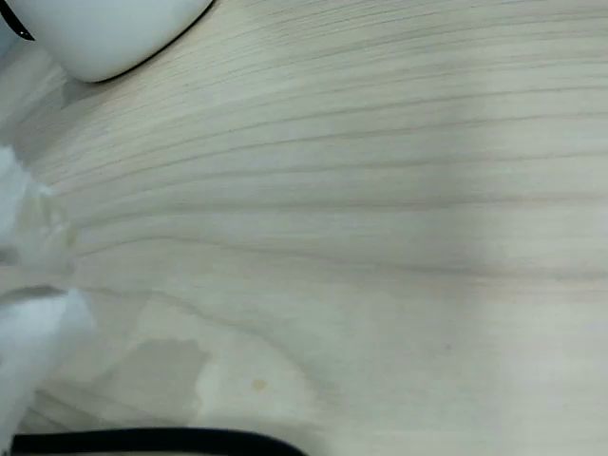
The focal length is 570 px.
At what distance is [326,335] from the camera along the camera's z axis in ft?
0.278

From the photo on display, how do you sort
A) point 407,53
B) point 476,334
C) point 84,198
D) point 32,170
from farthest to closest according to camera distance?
point 32,170 → point 84,198 → point 407,53 → point 476,334

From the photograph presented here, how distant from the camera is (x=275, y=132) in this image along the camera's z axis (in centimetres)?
12.3

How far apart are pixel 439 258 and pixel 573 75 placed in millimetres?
47

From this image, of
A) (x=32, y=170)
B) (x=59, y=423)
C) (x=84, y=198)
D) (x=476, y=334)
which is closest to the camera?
(x=476, y=334)

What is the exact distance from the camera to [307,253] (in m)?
0.097

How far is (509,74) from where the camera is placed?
10.2cm

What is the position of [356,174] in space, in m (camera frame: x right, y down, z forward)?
(0.005, -0.012, 0.103)

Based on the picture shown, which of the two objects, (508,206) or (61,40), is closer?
(508,206)

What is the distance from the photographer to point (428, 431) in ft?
0.224

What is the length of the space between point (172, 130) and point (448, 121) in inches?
3.15

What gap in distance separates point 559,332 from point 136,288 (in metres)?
0.083

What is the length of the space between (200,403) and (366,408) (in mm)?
29

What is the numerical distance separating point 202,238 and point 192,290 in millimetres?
12

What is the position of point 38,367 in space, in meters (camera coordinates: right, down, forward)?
(-0.068, 0.030, 0.112)

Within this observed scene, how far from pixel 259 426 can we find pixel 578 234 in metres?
0.055

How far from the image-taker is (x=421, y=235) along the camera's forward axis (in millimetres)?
88

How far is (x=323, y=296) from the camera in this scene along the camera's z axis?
0.089m

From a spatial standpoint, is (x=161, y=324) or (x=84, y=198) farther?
(x=84, y=198)

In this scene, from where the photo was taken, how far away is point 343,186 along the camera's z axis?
0.337 feet

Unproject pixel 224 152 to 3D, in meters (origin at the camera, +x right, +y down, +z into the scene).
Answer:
(-0.024, -0.020, 0.127)

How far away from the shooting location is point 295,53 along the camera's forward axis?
0.142m

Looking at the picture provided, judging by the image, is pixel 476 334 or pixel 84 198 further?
pixel 84 198
